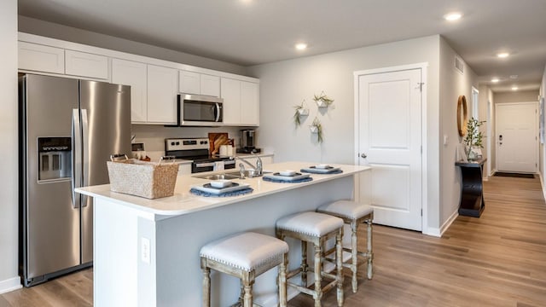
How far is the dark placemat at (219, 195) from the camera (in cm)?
188.6
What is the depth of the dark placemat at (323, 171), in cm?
287.5
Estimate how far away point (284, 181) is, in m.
2.393
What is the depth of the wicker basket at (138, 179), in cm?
178.0
